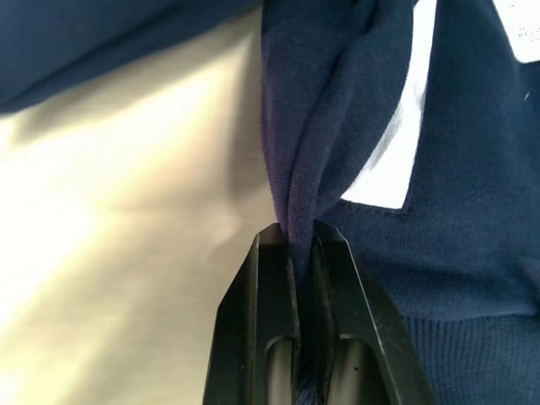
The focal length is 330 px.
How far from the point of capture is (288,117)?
0.282 ft

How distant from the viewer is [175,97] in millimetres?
113

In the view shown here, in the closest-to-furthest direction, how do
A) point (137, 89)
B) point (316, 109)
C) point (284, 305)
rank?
point (284, 305) < point (316, 109) < point (137, 89)

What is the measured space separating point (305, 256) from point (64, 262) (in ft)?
0.257

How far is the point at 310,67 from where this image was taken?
92 mm

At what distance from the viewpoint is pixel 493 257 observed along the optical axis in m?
0.101

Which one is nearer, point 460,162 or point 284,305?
point 284,305

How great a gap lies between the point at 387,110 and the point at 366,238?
1.52 inches

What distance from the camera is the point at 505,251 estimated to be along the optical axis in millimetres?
101

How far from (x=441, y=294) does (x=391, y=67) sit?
70 millimetres

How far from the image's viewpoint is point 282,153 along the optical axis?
0.084 meters

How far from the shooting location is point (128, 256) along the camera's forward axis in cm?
10.5

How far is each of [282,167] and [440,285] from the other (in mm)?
59

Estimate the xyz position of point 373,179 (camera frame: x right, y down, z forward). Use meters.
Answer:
(0.033, -0.007, 0.101)

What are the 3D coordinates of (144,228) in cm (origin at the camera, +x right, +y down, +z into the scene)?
(-3.9, 0.8, 10.8)

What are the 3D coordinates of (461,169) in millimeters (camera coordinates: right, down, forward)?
(62, -10, 104)

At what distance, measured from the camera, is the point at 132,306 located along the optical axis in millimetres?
101

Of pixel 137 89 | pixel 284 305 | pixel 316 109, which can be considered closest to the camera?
pixel 284 305

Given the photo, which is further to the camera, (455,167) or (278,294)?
(455,167)

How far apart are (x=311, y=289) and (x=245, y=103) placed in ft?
0.229

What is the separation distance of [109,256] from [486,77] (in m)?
0.138

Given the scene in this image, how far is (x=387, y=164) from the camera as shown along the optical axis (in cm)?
10.2
